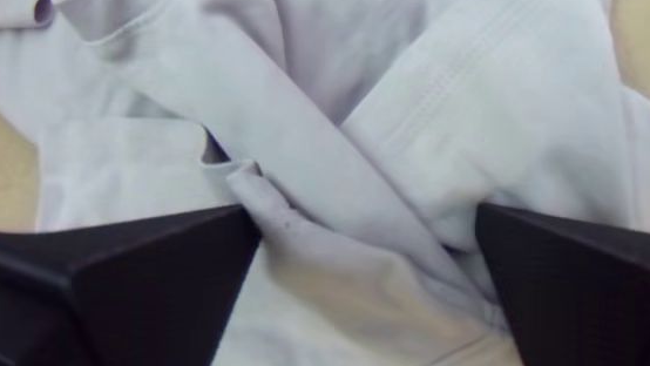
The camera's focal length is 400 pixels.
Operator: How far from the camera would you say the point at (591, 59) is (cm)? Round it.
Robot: Approx. 9 cm.
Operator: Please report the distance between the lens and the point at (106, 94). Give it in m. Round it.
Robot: Approx. 0.16 m.
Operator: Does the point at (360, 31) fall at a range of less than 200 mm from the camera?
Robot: Yes.
